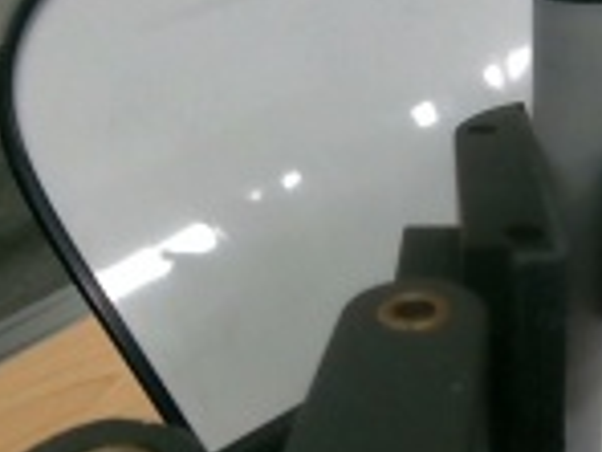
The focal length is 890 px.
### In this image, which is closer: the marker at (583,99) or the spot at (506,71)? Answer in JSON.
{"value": "marker at (583,99)"}

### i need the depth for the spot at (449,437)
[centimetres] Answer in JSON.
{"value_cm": 6.4}

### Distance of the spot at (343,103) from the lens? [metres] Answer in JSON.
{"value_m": 0.162}

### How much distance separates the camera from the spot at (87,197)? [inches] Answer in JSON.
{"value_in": 6.3}

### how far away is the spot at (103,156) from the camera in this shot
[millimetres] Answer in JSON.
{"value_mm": 161}

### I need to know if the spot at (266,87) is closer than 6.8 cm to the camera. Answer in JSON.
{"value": false}

